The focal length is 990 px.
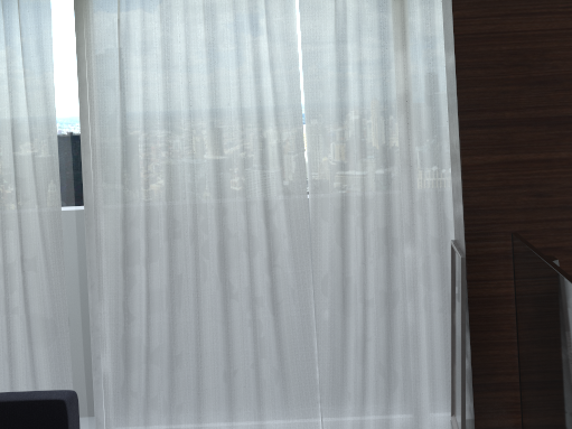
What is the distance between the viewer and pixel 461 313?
338 cm

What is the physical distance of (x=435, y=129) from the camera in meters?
4.95

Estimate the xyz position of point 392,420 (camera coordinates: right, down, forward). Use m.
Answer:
(0.55, 1.04, 5.14)

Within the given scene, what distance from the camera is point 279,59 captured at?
16.6 feet

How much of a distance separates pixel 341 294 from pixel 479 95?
197 centimetres

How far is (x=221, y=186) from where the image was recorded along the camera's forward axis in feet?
16.7

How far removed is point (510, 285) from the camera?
3.36 m

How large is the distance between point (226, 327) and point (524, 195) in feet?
7.31

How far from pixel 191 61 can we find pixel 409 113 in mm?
1150

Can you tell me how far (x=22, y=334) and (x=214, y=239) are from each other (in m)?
1.14

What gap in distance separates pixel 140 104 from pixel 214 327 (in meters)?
1.22

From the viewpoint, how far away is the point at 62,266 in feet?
17.4

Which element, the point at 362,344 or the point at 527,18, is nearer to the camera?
the point at 527,18

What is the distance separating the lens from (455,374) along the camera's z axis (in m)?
3.83

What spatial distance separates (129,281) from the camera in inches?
204

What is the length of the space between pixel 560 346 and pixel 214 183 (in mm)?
2909

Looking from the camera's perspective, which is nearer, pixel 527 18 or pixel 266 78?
pixel 527 18

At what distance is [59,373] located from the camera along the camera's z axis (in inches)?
211

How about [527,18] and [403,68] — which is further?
[403,68]

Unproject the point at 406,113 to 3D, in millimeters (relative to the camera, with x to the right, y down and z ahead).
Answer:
(617, -513, 4995)

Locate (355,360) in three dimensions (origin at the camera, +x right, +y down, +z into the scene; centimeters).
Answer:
(36, 74, 517)
